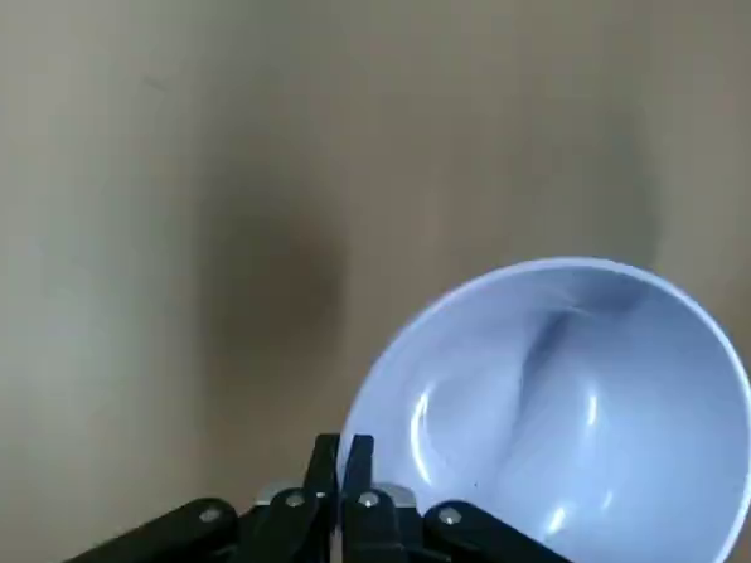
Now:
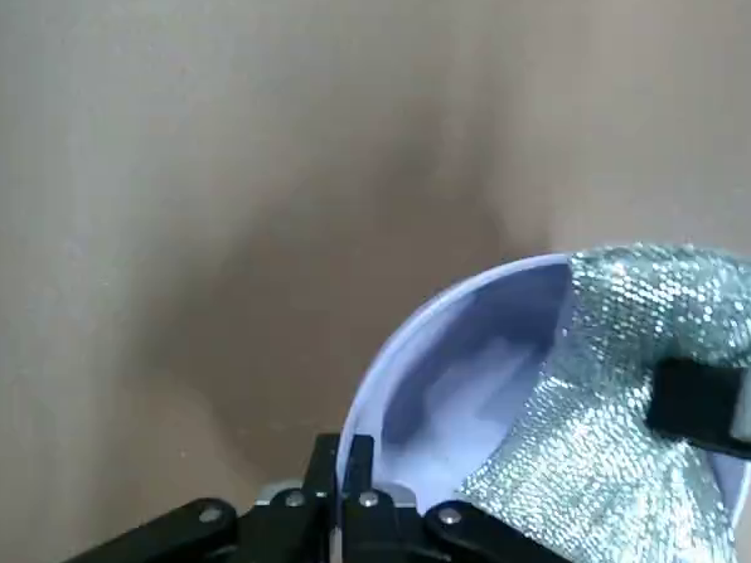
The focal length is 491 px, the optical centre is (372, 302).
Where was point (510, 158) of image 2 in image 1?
[642, 241]
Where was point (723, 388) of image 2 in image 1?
out of view
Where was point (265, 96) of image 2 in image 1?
[503, 220]
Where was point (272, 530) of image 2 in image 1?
on the gripper
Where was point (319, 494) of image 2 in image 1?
on the gripper
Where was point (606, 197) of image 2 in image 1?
[698, 258]
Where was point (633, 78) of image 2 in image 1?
[709, 187]
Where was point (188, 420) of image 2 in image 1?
hidden
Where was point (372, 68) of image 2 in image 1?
[562, 198]
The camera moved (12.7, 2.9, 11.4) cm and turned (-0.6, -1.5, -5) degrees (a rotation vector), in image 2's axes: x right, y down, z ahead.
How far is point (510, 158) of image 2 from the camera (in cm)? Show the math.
Match in image 1: (642, 241)
Lens distortion: small
Without the rotation = (642, 241) rotated by (0.6, 1.5, 5) degrees = (664, 260)
Disparity in x = 664 - 510 = 154 px
Pixels from centre = 664 - 372 = 292 px
Depth = (focal length · move right - pixels from centre · move ahead) / disparity = (491 · 12.7 - 292 · 11.4) / 154 = (6235.7 - 3328.8) / 154 = 2906.9 / 154 = 18.9 cm
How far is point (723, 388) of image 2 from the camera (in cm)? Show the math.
Match in image 1: out of view, so can't triangulate
Depth ≈ 14.5 cm
